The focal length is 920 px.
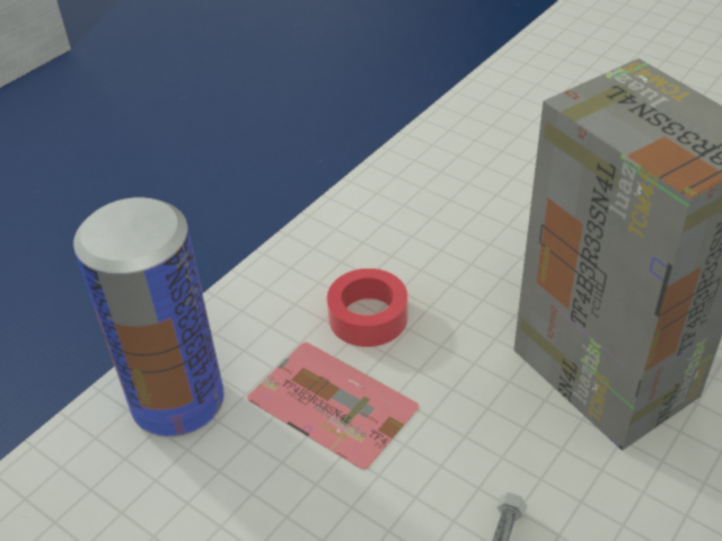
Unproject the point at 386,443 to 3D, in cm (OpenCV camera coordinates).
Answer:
(1.4, 9.5, 50.4)

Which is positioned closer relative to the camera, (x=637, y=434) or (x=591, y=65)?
(x=637, y=434)

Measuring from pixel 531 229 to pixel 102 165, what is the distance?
147.0cm

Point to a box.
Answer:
[637, 242]

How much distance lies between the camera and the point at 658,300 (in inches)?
16.35

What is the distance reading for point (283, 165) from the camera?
179.0cm

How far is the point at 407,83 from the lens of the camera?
1.984 meters

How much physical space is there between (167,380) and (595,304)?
0.222 metres

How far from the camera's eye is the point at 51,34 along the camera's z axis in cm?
206.9

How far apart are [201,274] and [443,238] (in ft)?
3.305

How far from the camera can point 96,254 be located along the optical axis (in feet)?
1.396

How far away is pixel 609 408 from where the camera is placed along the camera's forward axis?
486 millimetres

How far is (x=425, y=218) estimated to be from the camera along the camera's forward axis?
64.1 cm

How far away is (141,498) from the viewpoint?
0.486m

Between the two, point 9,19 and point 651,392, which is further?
point 9,19

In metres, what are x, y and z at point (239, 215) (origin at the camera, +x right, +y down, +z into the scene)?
(-0.221, -0.100, 1.685)

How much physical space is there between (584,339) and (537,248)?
54mm

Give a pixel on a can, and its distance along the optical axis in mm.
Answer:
[152,313], 443 mm

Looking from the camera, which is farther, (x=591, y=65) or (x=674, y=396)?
(x=591, y=65)

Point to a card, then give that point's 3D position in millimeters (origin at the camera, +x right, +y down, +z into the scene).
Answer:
[334,404], at (-15, 76, 525)
